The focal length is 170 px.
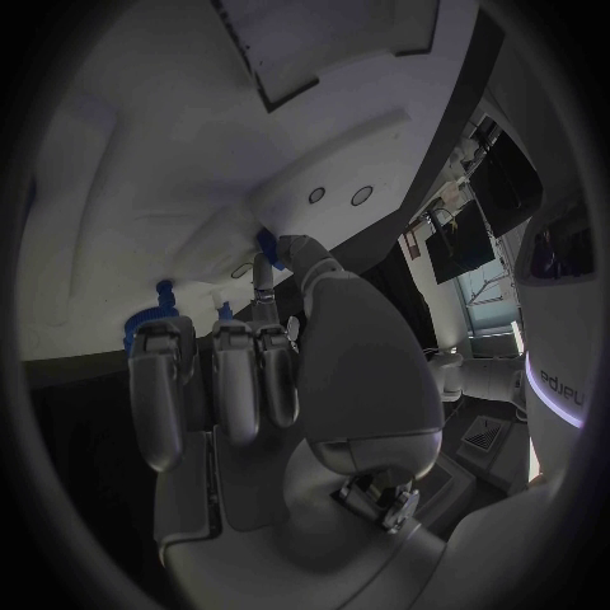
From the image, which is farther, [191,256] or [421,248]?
[421,248]

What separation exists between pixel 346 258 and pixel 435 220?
1.156 meters

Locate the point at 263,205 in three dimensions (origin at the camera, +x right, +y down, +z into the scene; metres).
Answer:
(-0.021, -0.046, 0.091)

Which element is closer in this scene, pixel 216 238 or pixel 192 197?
pixel 192 197

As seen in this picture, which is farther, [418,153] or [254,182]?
[418,153]

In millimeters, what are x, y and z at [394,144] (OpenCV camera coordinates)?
(64, -88, 87)

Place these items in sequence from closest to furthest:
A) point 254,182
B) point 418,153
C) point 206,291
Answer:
1. point 254,182
2. point 418,153
3. point 206,291

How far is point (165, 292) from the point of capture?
106 mm

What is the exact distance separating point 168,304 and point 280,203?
0.102 metres

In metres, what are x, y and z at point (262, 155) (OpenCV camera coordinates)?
(-0.019, -0.058, 0.070)

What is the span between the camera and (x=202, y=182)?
0.065 m

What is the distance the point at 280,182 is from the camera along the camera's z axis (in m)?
0.085

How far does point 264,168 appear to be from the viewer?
7.7 cm

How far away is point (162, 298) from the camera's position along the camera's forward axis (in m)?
0.104

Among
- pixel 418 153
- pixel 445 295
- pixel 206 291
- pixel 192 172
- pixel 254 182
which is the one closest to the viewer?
pixel 192 172

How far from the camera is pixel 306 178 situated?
8.8 cm

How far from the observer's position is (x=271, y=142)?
6.6cm

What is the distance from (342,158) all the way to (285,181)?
0.116 ft

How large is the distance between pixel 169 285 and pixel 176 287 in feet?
0.046

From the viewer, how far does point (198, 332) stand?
260 mm

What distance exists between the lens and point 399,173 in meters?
0.122

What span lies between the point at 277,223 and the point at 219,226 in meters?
0.040

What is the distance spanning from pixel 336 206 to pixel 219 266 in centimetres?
10.0
